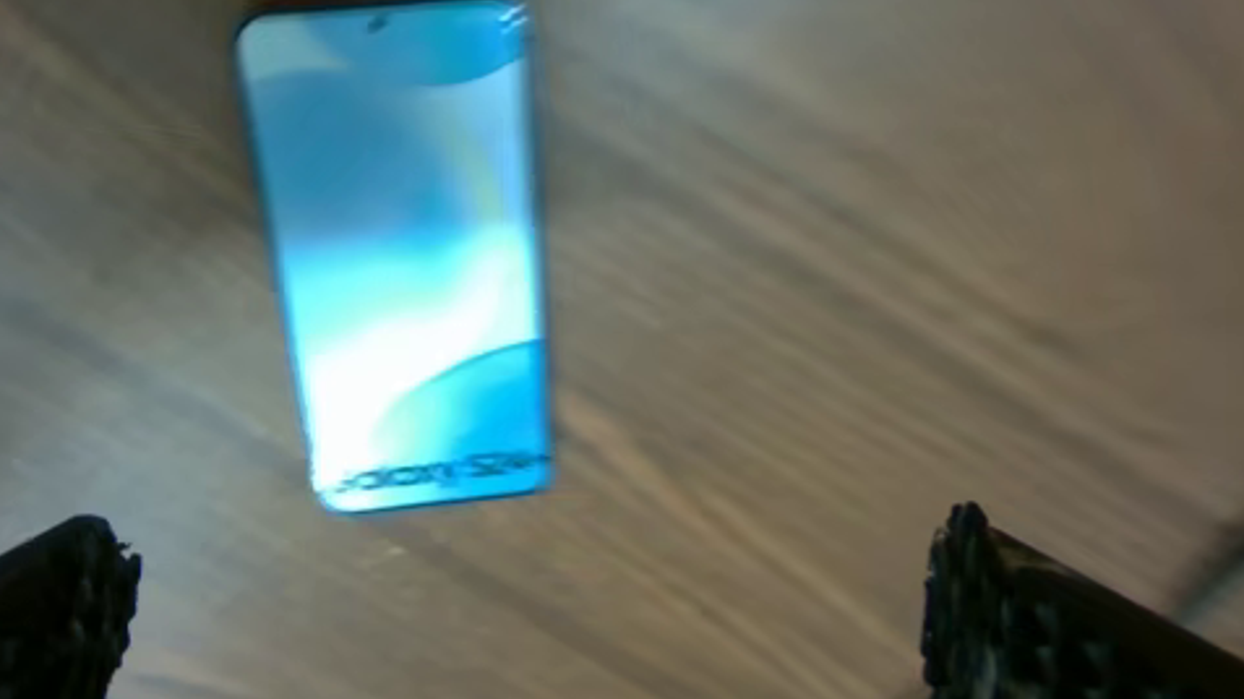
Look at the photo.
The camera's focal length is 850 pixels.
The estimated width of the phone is 0.074m.
